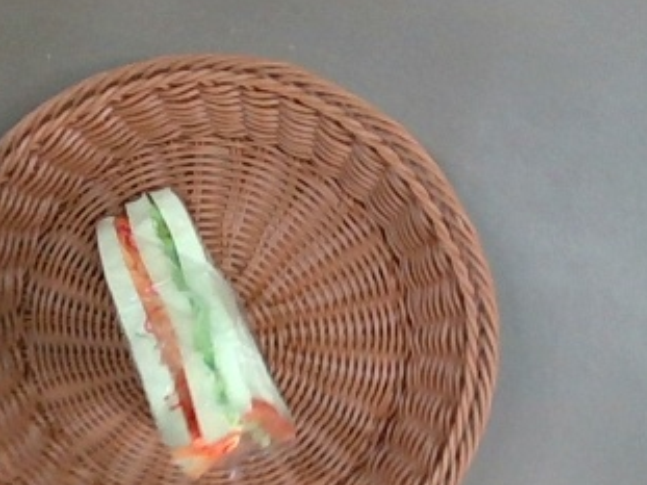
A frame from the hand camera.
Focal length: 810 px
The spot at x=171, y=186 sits 43.7 centimeters from the camera.
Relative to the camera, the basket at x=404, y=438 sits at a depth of 43.3 centimeters.
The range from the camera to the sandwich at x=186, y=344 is 35.1 centimeters.
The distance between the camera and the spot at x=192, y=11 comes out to 44.5 centimeters.
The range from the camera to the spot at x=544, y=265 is 45.8 centimeters.
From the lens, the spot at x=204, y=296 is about 37.0 centimeters away.
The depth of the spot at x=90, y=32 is 44.4 centimeters.
